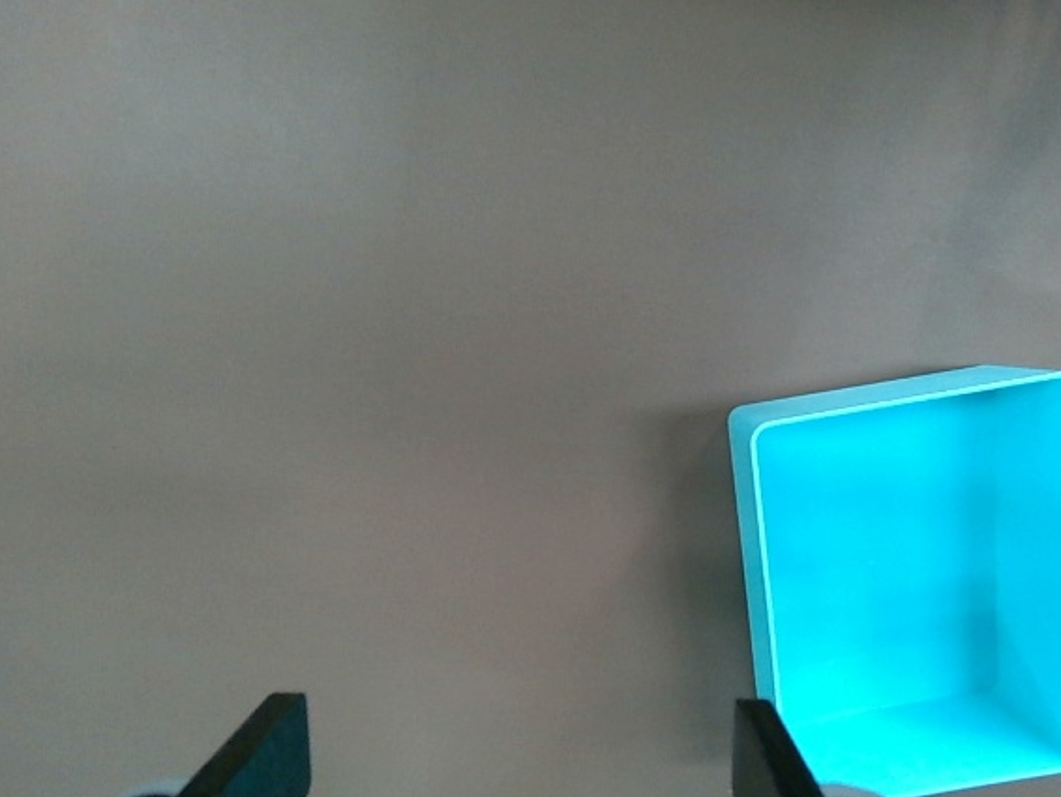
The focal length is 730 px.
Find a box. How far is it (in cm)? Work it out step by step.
Pixel: (919, 569)
Edge pixels: (909, 377), (952, 789)
Apparent size = sqrt((952 - 909)^2 + (789 - 377)^2) = 414 px
Physical size ≈ 32.7 cm
Distance = focal length * physical size / apparent size = 730 * 32.7 / 414 = 57.7 cm
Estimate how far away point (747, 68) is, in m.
0.52
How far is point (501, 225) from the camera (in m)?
0.54
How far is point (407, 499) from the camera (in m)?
0.59
